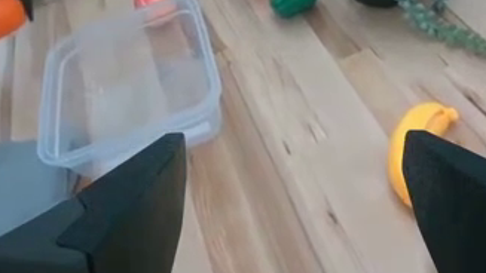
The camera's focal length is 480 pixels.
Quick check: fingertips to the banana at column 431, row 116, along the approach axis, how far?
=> 24.8 centimeters
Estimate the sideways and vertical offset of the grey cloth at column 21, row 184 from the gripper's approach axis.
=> Left by 22.9 centimeters; down by 20.9 centimeters
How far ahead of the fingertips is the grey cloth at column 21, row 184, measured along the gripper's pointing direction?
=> 28.9 centimeters
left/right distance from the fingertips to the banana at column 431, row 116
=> Right by 13.2 centimeters
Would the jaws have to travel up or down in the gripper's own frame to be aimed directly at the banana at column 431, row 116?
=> Down
